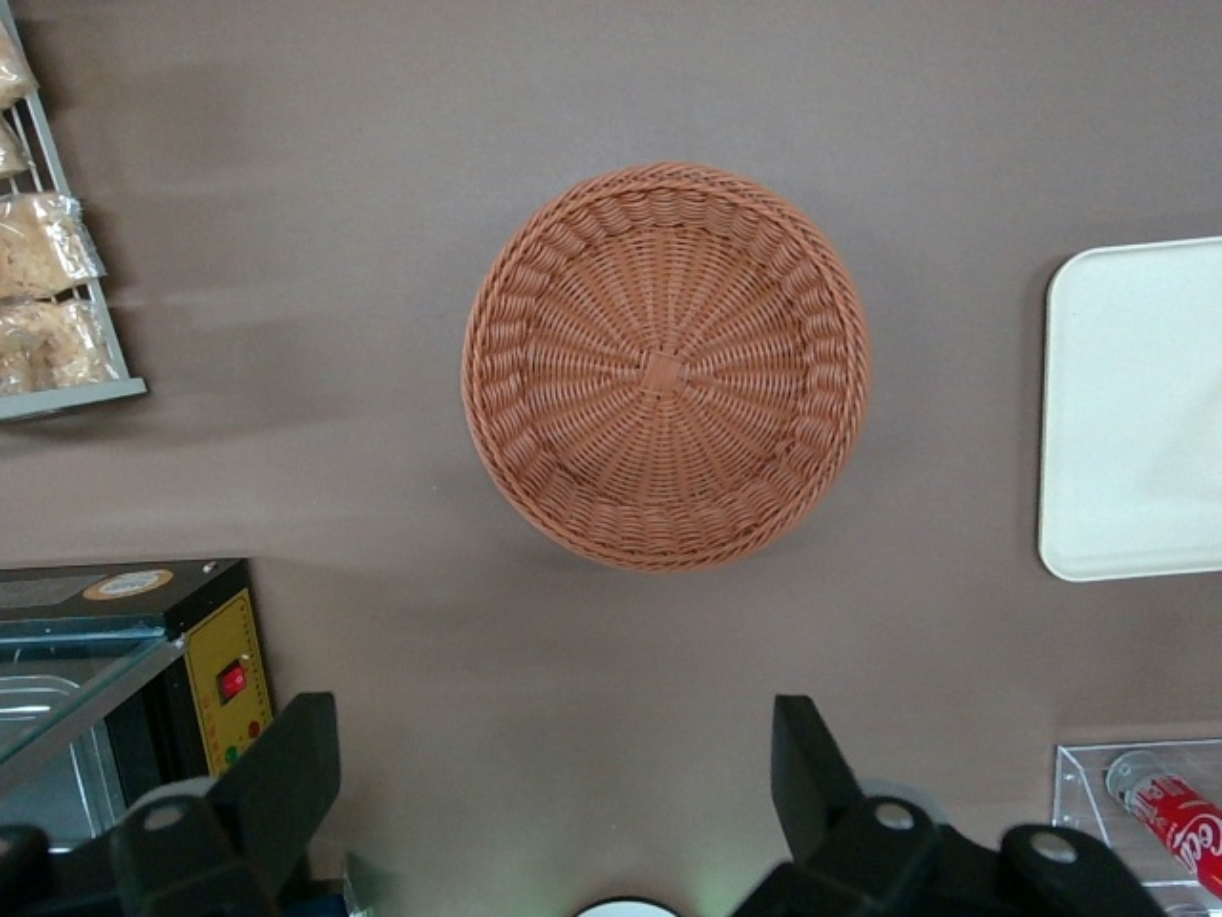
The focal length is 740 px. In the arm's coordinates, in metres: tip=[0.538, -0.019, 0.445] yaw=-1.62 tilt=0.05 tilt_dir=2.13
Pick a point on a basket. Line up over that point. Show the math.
Basket: at (669, 352)
Spot straight below the gripper: (621, 427)
Error right in the image: about 0.038 m
Error up in the image: about 0.059 m
Image right, in the arm's axes = (cos(yaw), sin(yaw)) = (cos(-1.62), sin(-1.62)) = (-0.049, -0.999)
Image up, in the arm's axes = (-sin(yaw), cos(yaw)) = (0.999, -0.049)
Move = error right * image right + error up * image up = 0.038 * (-0.049, -0.999) + 0.059 * (0.999, -0.049) = (0.057, -0.041) m
Target = tip + move = (0.538, -0.019) + (0.057, -0.041) = (0.595, -0.060) m
Distance to move = sqrt(0.057^2 + (-0.041)^2) = 0.070 m
Lined up already (within 0.02 m)? 0.070 >= 0.02, so no
